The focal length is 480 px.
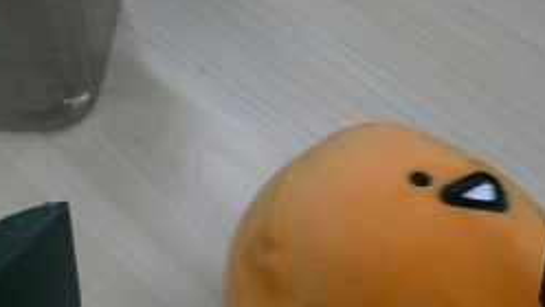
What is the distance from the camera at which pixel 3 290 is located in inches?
2.46

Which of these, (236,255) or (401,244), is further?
(236,255)

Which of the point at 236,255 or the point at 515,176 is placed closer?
the point at 236,255

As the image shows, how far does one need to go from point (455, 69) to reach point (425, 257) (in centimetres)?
22.5

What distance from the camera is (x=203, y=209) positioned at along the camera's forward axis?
237 millimetres

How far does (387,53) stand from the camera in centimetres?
31.2

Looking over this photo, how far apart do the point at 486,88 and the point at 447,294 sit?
0.229 m

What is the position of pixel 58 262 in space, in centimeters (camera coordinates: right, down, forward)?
(-3.5, 1.8, 7.7)

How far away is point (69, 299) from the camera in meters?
0.080

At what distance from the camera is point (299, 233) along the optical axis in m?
0.134

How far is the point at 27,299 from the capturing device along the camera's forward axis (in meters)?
0.068

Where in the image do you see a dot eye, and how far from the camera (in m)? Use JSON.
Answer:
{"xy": [420, 178], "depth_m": 0.135}

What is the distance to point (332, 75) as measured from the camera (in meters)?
0.295

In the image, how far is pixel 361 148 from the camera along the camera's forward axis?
0.146m

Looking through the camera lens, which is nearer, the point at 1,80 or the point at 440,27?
the point at 1,80

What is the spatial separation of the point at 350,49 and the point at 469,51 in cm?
8.3

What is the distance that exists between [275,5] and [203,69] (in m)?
0.074

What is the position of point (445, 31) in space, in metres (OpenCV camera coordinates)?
(0.117, -0.082, 0.331)
